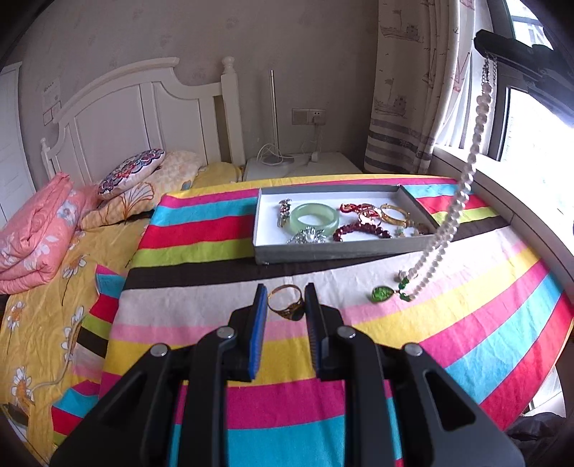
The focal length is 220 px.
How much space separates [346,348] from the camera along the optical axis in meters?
0.071

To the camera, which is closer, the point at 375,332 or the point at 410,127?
the point at 375,332

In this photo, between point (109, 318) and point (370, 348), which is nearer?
point (370, 348)

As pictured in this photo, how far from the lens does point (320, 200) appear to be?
0.416m

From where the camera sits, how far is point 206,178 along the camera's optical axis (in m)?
0.925

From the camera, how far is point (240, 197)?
1.465ft

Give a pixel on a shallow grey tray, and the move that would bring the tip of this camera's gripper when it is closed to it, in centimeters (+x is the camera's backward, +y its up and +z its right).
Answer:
(322, 253), offset (-15.2, 1.3, 4.7)

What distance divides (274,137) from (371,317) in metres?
0.991

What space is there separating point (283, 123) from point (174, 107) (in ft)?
1.898

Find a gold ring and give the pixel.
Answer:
(287,300)

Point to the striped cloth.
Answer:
(466, 334)

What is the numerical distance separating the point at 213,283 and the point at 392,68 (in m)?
0.988

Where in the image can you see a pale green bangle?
(314, 218)

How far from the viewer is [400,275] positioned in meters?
0.255

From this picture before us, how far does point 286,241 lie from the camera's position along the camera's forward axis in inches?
12.68

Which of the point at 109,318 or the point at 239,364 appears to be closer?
the point at 239,364

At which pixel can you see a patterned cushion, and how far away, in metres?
[131, 173], 0.718 metres

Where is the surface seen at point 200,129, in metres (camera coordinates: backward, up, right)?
(-0.967, 0.546, -0.437)

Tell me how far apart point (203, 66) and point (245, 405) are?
124.1 centimetres

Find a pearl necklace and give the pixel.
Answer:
[462, 190]

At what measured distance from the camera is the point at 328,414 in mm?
142

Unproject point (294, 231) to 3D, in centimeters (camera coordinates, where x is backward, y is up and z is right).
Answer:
(-33.4, 0.9, 1.2)

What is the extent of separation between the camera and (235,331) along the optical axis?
0.263 ft
